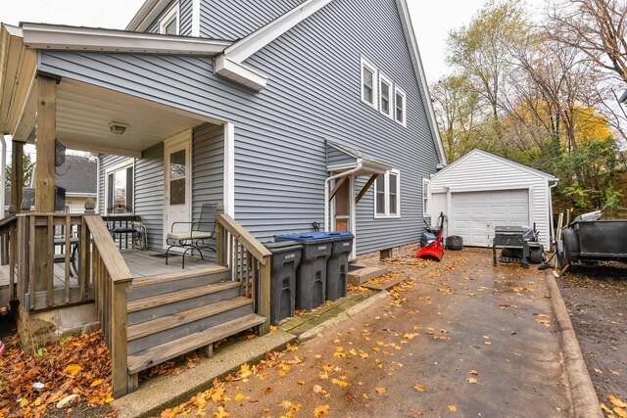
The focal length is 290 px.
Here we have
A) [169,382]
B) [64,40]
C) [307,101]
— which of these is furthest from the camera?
[307,101]

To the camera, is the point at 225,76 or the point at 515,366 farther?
the point at 225,76

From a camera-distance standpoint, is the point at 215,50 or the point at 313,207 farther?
the point at 313,207

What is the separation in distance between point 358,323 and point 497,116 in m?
19.8

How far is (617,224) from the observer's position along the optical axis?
21.2 ft

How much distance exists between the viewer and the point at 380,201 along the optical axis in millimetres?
8992

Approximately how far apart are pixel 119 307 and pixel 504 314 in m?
5.13

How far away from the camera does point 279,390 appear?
2668 mm

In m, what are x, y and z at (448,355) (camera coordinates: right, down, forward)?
(1.52, 1.66, 3.32)

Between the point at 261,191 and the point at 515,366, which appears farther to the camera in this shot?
the point at 261,191

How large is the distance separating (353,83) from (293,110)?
2763 mm

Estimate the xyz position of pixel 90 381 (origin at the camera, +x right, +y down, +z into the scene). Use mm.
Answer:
(-2020, 1562, 2664)

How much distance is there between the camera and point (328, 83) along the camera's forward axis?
7055 mm

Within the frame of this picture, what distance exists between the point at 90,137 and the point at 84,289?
4.28 metres

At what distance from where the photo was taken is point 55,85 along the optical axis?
3.17 metres

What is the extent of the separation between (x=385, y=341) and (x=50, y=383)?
3.43 metres

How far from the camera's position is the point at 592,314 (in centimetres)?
457

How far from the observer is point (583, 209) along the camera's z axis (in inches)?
465

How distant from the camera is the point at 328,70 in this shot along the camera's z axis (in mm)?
7055

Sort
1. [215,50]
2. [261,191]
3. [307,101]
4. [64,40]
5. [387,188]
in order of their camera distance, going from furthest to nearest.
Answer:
[387,188] > [307,101] > [261,191] > [215,50] > [64,40]

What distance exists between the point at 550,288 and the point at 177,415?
6783 millimetres

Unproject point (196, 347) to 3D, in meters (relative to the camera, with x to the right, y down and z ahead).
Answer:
(-1.15, 1.35, 2.88)

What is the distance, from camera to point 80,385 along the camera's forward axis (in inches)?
103
